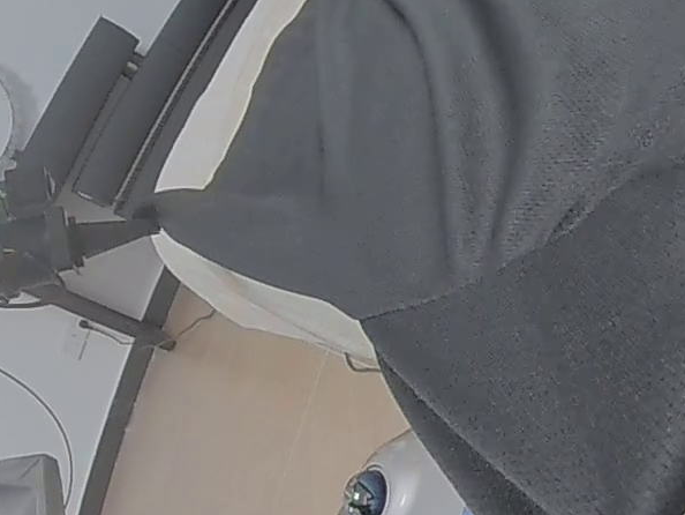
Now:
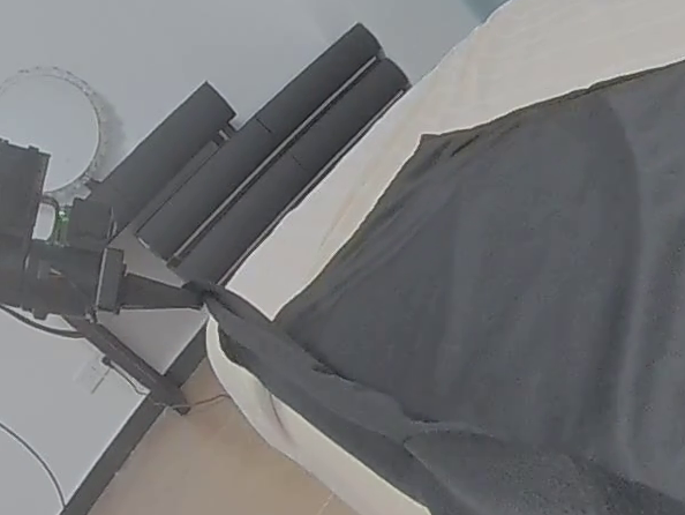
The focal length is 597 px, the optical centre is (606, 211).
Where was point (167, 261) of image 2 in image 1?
[112, 205]
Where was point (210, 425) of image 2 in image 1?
[198, 350]
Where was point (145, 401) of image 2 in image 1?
[133, 350]
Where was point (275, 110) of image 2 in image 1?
[176, 24]
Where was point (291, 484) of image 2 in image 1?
[282, 373]
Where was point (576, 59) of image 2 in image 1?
out of view
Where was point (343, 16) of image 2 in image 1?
out of view
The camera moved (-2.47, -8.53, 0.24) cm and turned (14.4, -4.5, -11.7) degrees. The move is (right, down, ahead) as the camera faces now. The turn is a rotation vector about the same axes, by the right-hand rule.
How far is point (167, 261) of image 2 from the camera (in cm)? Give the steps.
In image 1: (112, 205)
Lens distortion: too large to triangulate
Depth by eye ≈ 181.8 cm
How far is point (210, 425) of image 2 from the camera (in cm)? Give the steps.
In image 1: (198, 350)
Lens distortion: too large to triangulate
Depth by eye ≈ 160.0 cm
